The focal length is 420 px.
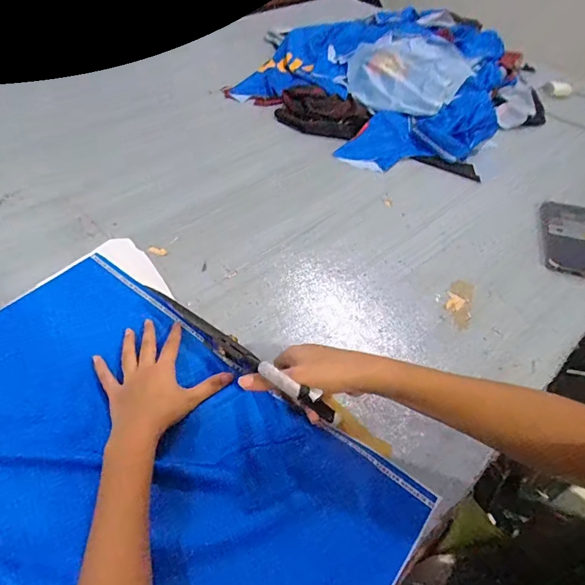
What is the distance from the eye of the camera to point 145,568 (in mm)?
333

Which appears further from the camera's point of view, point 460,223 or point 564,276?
point 460,223

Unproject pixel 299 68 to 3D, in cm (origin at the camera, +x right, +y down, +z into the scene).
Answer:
(1.7, -55.6, 104.5)

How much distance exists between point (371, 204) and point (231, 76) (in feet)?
1.880

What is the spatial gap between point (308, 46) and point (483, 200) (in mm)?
655

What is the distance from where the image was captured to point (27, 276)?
0.595 meters

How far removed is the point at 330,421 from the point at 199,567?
169 mm

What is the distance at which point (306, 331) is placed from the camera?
540 millimetres

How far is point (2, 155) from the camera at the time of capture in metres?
0.744

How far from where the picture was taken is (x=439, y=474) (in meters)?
0.428

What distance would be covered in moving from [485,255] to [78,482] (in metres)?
0.602

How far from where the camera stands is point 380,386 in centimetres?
39.3

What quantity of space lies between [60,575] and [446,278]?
0.552 metres

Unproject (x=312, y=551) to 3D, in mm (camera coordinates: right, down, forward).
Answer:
(18, 235, 382)

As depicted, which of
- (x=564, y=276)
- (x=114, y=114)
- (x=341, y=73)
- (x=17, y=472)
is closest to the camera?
(x=17, y=472)

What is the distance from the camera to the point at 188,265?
59.6 centimetres

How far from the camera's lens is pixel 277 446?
43.2 cm

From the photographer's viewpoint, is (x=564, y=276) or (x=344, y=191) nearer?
(x=564, y=276)

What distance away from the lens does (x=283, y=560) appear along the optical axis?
375 millimetres

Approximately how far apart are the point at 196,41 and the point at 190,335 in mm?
1051

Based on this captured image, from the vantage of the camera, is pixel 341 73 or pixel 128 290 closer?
pixel 128 290

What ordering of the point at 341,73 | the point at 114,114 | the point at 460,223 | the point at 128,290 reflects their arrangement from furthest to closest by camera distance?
1. the point at 341,73
2. the point at 114,114
3. the point at 460,223
4. the point at 128,290

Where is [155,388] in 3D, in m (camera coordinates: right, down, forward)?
(-0.143, 0.100, 0.441)
